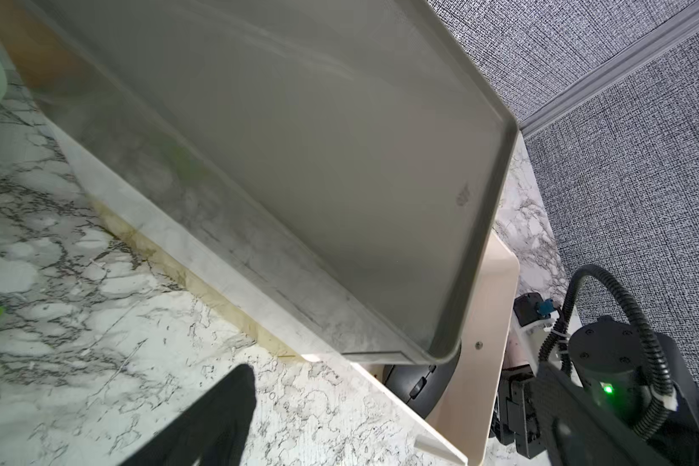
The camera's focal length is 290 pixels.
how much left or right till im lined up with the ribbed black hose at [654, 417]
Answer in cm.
Right 18.9 centimeters.
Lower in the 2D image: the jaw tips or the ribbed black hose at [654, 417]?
The ribbed black hose at [654, 417].
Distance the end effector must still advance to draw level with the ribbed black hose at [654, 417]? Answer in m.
0.055 meters.
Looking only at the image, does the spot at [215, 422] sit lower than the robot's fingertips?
Yes.
